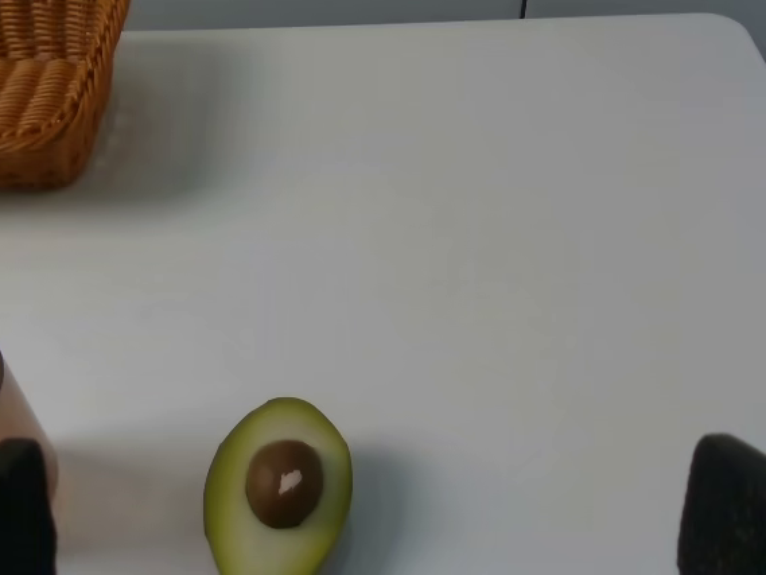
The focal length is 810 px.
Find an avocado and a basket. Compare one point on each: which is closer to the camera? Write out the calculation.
Avocado: at (279, 480), depth ~ 34.7 cm
Basket: at (10, 50), depth ~ 61.9 cm
Comparison: 34.7 < 61.9
Closer to the camera: avocado
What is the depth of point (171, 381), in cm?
43.8
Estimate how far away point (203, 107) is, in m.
0.593
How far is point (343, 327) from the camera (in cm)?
45.7
